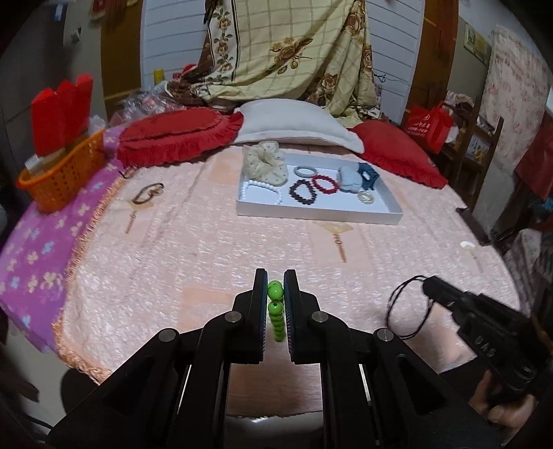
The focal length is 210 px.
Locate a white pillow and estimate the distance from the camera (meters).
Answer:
[296,121], 0.565 meters

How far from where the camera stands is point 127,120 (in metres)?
0.707

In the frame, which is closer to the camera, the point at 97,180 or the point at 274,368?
the point at 274,368

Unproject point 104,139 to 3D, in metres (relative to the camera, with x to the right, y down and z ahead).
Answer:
(-0.662, -0.340, 0.583)

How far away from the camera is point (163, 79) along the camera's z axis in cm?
92.7

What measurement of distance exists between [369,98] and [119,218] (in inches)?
50.94

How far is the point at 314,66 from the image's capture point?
0.793 metres

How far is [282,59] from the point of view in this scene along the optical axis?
2.744 feet

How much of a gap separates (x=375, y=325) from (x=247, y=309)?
0.240 metres

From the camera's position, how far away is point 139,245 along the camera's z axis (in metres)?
0.302

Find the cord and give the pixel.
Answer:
(402, 307)

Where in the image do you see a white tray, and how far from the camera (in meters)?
(317, 212), 0.372 meters

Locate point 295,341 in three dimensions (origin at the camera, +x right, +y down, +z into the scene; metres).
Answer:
(0.008, 0.042, 0.071)

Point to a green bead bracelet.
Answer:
(275, 294)

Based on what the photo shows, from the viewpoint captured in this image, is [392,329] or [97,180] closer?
[392,329]

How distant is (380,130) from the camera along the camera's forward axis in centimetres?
64.7

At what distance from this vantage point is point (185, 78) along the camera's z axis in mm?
875

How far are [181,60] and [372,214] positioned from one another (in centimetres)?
132.2

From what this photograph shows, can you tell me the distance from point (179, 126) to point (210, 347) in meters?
0.566

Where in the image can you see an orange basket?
[62,176]

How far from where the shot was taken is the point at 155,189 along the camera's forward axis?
1.347 feet

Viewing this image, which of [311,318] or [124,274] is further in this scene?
[124,274]

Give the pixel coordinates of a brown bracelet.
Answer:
(149, 194)
